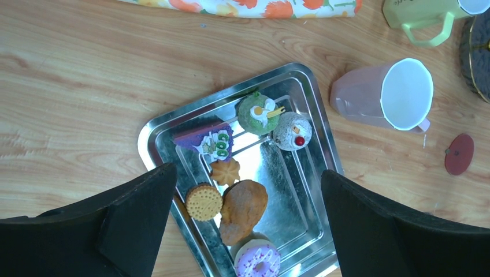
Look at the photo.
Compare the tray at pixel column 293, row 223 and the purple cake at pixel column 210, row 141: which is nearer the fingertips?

The purple cake

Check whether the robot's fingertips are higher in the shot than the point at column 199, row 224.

Yes

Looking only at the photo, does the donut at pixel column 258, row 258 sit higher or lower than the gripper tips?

Lower

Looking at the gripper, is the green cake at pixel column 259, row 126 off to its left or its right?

Right

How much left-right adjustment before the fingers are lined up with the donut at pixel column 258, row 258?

Right 0.013 metres

